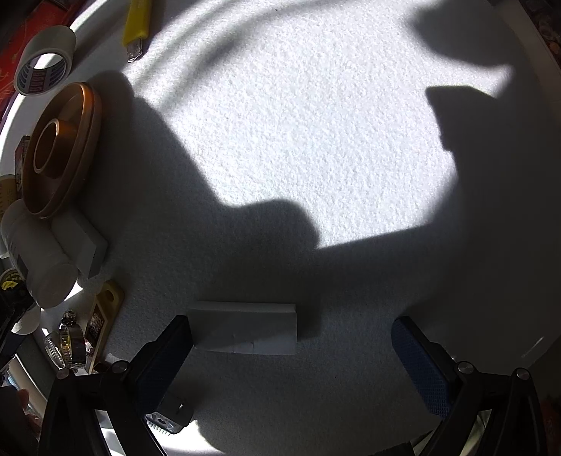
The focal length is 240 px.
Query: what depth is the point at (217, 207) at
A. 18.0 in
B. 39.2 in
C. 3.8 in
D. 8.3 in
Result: C.
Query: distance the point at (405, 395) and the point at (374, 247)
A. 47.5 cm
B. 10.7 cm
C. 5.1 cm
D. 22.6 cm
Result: B.
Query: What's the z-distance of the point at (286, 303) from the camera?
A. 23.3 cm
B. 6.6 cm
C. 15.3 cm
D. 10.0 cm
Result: D.
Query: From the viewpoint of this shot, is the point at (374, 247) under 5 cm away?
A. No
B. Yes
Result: A.
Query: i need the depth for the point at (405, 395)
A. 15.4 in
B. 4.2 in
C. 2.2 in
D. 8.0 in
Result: B.
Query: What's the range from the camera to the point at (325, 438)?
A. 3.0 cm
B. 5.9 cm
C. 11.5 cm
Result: C.
